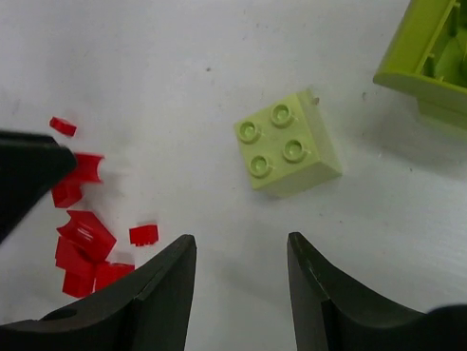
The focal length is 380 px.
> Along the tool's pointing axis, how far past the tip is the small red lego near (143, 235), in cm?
4.2 cm.
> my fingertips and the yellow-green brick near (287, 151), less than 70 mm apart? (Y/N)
Y.
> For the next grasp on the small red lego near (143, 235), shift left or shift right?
Left.
